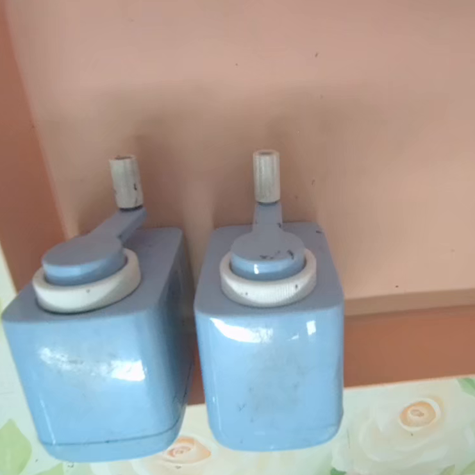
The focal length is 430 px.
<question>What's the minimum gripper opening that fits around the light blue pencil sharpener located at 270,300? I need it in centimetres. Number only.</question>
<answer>5.1</answer>
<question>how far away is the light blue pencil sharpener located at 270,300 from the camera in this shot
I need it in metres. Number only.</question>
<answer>0.144</answer>
